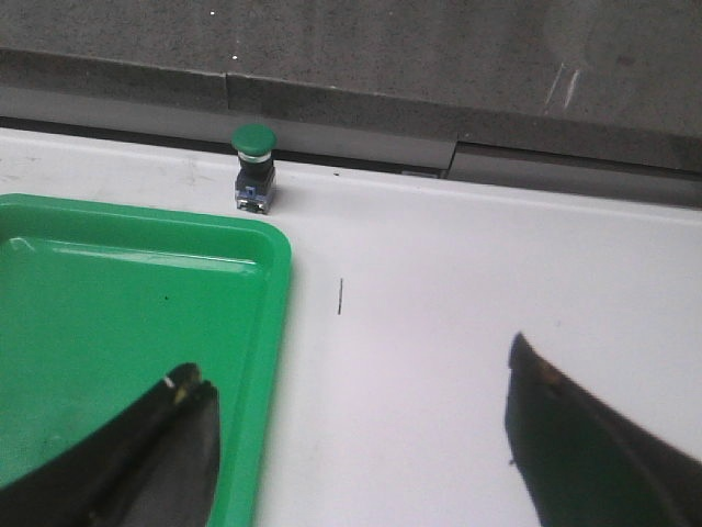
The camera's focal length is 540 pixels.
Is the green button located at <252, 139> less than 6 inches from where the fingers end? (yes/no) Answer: No
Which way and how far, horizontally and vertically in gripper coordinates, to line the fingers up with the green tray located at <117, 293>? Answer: 7.4 inches to the left; 4.4 inches down
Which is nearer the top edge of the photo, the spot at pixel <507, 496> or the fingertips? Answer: The fingertips
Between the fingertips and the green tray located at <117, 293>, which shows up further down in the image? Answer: The fingertips
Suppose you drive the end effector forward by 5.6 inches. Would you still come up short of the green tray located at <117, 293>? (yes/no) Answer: Yes
